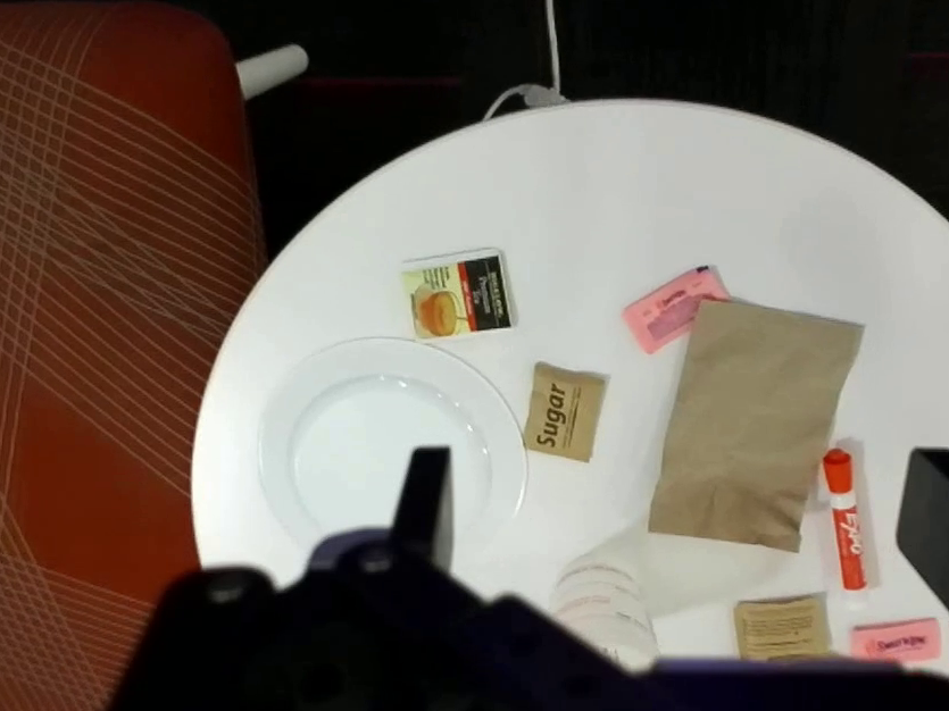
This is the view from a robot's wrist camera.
Jaw opening for the napkin at <771, 357>, in centimetres? Answer in JSON.

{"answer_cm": 10.5}

how long is the napkin at <771, 357>
I need it in centimetres. Answer in JSON.

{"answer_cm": 15.8}

What distance separates the napkin at <771, 357> from the marker at <837, 459>, in centimetres? Answer in JSON.

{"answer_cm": 8.4}

